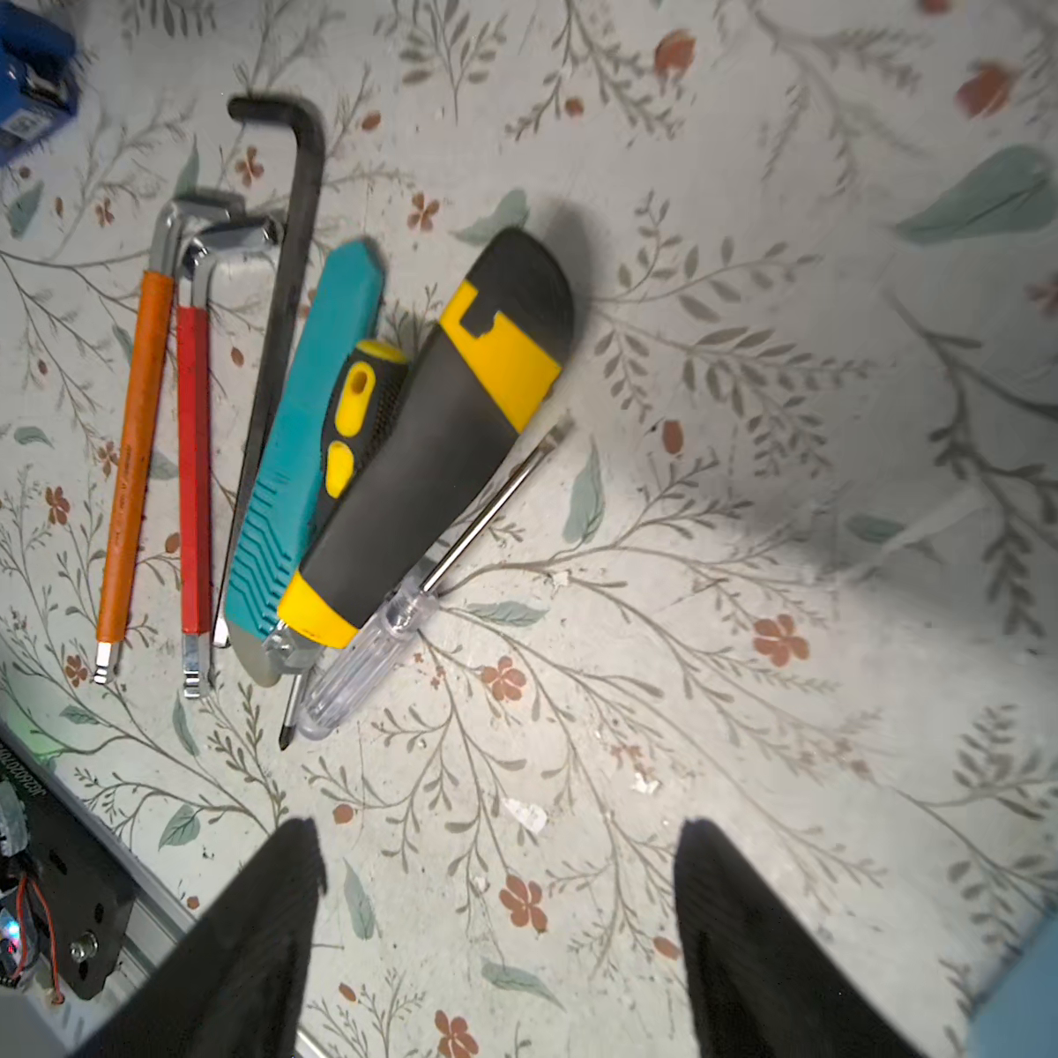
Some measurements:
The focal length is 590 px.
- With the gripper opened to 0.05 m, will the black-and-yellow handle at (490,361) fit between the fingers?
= Yep
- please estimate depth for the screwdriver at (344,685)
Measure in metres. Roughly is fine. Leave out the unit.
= 0.22
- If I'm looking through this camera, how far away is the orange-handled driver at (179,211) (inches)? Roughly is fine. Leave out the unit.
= 9
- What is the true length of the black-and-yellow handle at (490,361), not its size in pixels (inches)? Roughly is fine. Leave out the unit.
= 6
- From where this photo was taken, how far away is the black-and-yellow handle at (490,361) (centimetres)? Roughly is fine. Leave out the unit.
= 17
